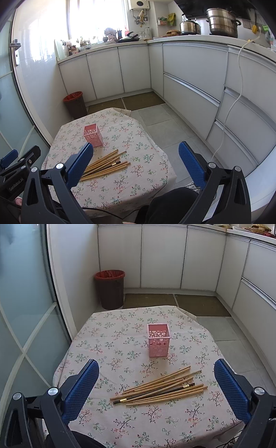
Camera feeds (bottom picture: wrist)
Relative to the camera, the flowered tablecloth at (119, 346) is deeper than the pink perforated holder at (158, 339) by 10 cm.
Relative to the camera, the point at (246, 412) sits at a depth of 6 cm.
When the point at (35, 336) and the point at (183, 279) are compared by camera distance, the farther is the point at (183, 279).
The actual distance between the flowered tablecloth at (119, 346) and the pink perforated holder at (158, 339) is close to 18 cm.
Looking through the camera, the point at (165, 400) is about 40 cm away.
